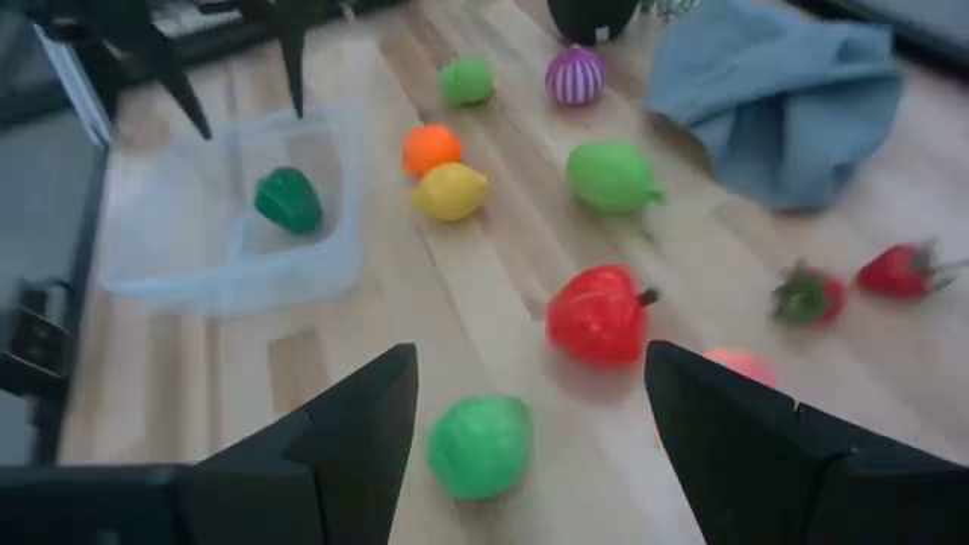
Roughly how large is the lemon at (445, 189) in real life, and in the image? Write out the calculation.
Real size ≈ 4.6 cm
Edges: (424, 176), (476, 208)
Size in the image = sqrt((476 - 424)^2 + (208 - 176)^2) = 61 px
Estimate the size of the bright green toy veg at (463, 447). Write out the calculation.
Real size ≈ 5.3 cm
Edges: (427, 447), (530, 447)
Size in the image = 530 - 427 = 103 px
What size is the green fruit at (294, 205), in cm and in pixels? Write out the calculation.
Real size ≈ 5.3 cm
Edges: (266, 178), (317, 228)
Size in the image = sqrt((317 - 266)^2 + (228 - 178)^2) = 71 px
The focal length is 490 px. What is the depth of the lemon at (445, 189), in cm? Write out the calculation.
Distance from the camera = focal length * real size / size in the image = 490 * 4.6 / 61 = 37.0 cm
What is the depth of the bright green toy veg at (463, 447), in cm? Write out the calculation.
Distance from the camera = focal length * real size / size in the image = 490 * 5.3 / 103 = 25.2 cm
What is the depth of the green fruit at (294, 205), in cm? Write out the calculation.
Distance from the camera = focal length * real size / size in the image = 490 * 5.3 / 71 = 36.6 cm
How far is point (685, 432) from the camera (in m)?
0.089
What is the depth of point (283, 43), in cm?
31.4
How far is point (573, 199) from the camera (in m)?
0.391
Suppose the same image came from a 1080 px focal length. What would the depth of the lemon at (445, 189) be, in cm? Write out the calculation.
Distance from the camera = focal length * real size / size in the image = 1080 * 4.6 / 61 = 81.4 cm
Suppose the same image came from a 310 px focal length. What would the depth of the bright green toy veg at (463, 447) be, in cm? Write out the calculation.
Distance from the camera = focal length * real size / size in the image = 310 * 5.3 / 103 = 16.0 cm
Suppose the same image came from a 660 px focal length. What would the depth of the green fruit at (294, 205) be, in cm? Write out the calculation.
Distance from the camera = focal length * real size / size in the image = 660 * 5.3 / 71 = 49.3 cm
